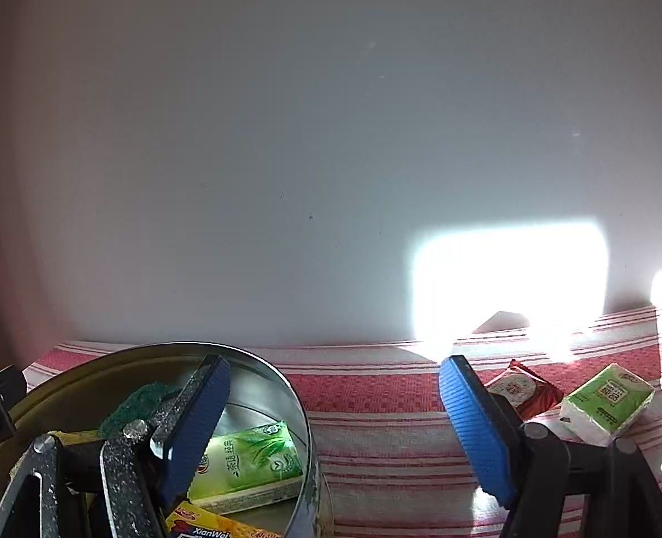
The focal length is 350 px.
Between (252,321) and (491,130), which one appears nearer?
(491,130)

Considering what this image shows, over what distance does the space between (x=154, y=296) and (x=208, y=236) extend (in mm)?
106

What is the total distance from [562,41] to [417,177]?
0.696ft

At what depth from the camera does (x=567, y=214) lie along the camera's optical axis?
287 millimetres

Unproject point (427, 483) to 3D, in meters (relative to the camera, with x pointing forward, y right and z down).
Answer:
(0.192, 0.064, 0.143)

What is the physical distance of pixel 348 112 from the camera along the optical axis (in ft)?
0.981

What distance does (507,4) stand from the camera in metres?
0.219

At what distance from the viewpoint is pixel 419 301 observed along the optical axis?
13.99 inches

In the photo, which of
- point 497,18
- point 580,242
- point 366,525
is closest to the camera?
point 366,525

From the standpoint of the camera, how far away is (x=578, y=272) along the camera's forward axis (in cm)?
30.8

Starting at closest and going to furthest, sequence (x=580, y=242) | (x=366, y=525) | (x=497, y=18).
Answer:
1. (x=366, y=525)
2. (x=497, y=18)
3. (x=580, y=242)

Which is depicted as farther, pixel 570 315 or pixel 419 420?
pixel 570 315

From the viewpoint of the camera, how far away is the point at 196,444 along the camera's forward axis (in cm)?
7.7

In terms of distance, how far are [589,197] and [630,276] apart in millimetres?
123

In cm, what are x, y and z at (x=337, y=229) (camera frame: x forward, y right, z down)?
(34.3, 0.7, -3.9)

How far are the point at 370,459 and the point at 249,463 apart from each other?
8.8 cm

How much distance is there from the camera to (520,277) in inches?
12.78

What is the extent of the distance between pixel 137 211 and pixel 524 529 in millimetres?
394

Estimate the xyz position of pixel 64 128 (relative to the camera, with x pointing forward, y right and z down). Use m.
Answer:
(0.297, -0.320, -0.167)

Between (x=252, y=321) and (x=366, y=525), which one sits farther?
(x=252, y=321)

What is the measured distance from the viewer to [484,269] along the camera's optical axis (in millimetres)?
328

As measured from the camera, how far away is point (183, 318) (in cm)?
37.0

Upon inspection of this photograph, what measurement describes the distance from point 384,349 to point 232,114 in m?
0.288
